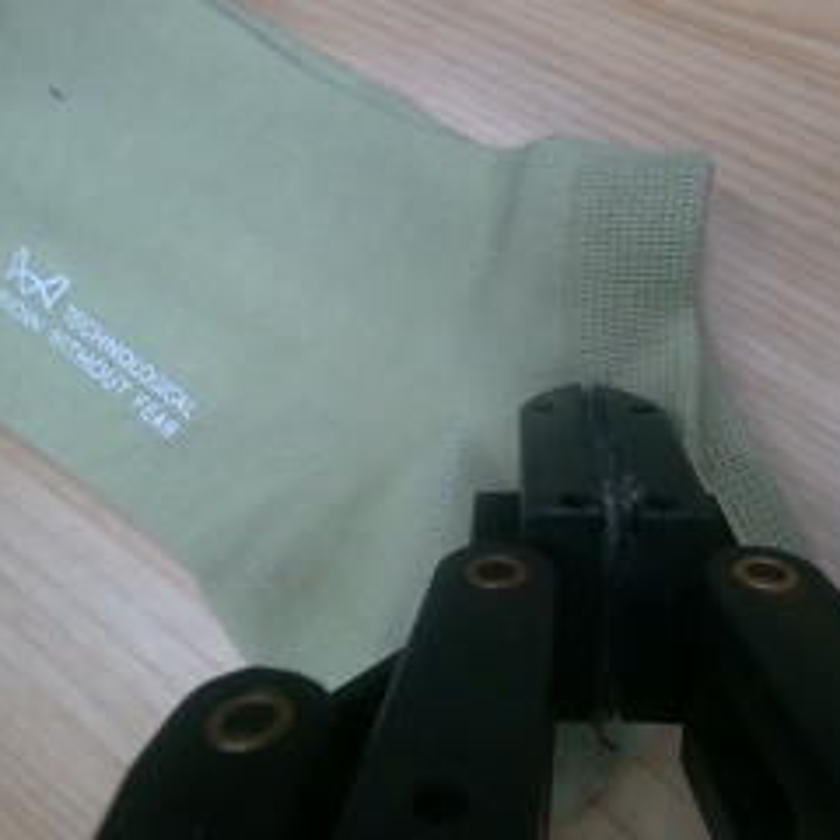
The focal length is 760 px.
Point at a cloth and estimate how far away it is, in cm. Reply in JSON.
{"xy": [257, 288], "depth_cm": 12.8}
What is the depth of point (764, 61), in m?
0.129
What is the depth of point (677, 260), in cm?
10.7
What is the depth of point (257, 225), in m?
0.130
